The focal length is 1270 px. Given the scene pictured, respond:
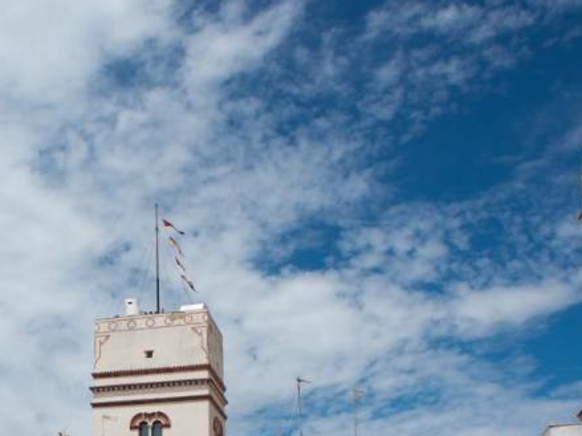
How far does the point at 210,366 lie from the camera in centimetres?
5259

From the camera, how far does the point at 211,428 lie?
172ft

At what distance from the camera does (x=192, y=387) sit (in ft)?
171

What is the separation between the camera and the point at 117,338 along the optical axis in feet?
176

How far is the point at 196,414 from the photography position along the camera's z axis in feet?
171

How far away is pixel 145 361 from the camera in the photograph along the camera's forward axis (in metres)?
53.1

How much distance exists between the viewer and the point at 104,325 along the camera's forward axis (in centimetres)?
5414

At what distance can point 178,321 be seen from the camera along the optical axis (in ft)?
175
